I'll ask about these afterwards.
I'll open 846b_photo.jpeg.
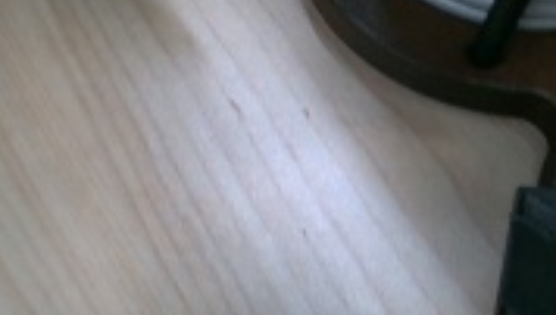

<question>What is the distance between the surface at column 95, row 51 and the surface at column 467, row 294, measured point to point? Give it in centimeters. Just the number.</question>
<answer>10.9</answer>
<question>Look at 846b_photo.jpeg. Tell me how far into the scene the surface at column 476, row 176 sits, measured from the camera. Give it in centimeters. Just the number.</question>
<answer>16.3</answer>
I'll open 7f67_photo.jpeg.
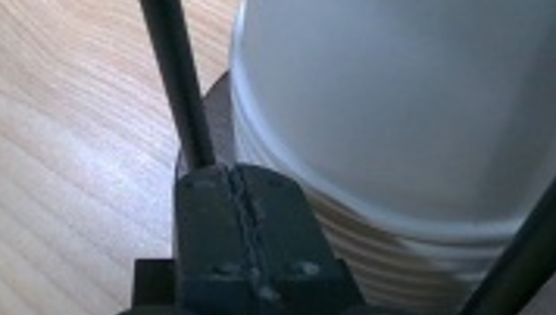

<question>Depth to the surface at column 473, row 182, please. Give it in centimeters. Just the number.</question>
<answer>8.9</answer>
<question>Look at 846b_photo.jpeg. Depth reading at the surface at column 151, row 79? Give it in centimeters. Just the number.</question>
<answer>17.3</answer>
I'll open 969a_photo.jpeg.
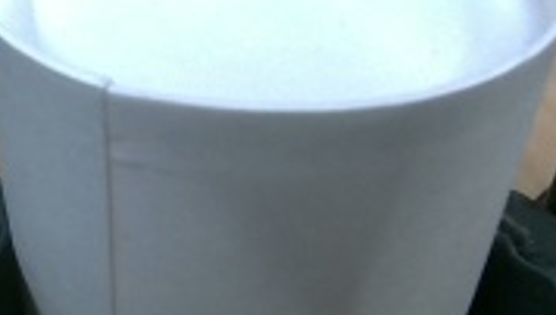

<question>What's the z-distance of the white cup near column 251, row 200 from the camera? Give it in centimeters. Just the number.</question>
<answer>5.1</answer>
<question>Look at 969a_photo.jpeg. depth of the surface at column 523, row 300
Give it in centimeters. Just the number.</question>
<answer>7.8</answer>
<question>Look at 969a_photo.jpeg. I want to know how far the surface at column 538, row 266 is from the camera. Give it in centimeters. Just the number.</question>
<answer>7.6</answer>
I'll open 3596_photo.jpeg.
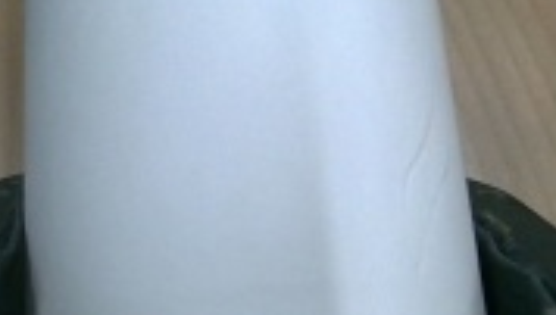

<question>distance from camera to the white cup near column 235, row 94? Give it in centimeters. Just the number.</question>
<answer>6.8</answer>
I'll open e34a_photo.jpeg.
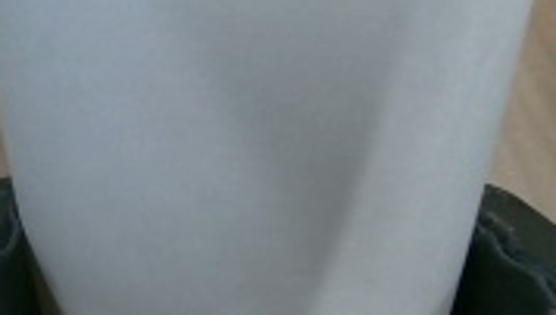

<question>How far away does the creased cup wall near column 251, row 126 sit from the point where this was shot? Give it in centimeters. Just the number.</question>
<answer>5.7</answer>
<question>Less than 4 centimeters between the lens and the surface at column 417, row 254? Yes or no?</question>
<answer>no</answer>
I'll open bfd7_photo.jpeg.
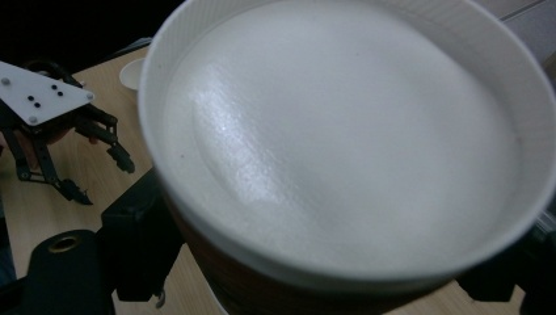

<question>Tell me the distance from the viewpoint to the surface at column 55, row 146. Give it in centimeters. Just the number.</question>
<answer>48.0</answer>
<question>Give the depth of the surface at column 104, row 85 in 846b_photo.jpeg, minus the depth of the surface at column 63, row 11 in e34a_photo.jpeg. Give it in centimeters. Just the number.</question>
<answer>11.8</answer>
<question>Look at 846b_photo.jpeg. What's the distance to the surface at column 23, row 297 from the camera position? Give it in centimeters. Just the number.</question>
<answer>14.6</answer>
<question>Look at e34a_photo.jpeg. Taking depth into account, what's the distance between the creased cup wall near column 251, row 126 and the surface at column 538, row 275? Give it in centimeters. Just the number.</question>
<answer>3.9</answer>
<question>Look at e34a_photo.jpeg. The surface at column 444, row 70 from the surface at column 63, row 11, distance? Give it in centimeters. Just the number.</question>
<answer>3.2</answer>
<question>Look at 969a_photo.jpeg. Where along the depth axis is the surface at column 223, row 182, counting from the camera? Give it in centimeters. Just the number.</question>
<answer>5.0</answer>
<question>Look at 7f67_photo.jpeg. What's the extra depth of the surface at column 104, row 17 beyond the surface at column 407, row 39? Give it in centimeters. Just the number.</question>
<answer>12.2</answer>
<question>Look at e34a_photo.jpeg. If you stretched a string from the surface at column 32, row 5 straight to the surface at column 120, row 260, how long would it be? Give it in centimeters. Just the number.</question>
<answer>2.6</answer>
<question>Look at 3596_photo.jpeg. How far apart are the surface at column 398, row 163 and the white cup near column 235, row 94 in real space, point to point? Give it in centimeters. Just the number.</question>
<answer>1.8</answer>
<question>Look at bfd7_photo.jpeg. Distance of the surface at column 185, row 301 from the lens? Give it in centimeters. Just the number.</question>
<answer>36.5</answer>
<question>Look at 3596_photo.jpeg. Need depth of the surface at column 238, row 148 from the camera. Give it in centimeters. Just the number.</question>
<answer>6.7</answer>
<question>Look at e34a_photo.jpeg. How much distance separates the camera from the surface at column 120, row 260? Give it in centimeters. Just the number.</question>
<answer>6.5</answer>
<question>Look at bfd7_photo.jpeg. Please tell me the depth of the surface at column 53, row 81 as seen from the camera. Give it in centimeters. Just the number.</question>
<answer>25.9</answer>
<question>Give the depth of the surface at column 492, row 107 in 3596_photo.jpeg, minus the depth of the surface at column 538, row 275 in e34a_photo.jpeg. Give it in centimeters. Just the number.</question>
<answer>12.4</answer>
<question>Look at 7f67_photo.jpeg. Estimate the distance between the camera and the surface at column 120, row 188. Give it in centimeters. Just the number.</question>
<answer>17.4</answer>
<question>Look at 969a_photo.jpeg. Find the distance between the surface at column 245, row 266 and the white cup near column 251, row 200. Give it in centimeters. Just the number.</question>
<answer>0.7</answer>
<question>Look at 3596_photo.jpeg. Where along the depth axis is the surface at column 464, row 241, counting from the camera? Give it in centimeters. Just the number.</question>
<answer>7.8</answer>
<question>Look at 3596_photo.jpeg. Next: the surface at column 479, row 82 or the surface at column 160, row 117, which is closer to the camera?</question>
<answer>surface at column 160, row 117</answer>
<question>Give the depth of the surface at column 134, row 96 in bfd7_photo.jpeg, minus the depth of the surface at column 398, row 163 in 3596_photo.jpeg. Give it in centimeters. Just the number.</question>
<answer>46.5</answer>
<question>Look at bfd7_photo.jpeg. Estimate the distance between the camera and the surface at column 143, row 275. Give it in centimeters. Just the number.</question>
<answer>6.7</answer>
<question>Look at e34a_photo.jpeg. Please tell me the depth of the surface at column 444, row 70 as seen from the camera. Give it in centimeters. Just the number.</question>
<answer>5.9</answer>
